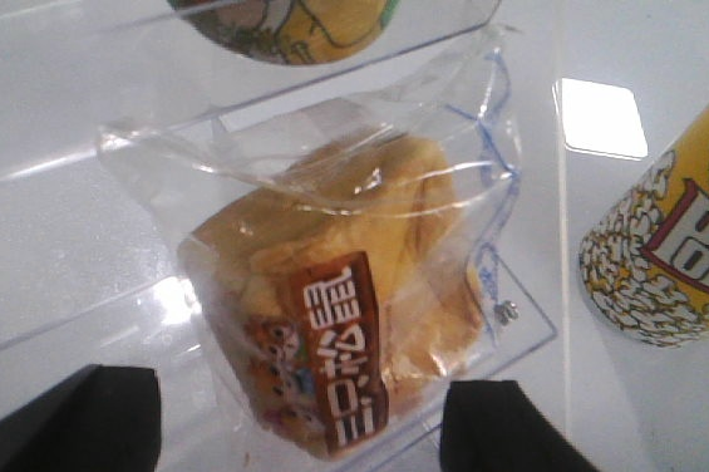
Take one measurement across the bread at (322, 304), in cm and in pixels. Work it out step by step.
Actual span ~ 7.1 cm
Endpoints: (225, 353), (460, 236)
Apparent span = sqrt((460 - 225)**2 + (353 - 236)**2) = 263 px
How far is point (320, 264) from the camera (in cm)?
13.5
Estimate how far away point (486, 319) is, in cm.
19.8
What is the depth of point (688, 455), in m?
0.336
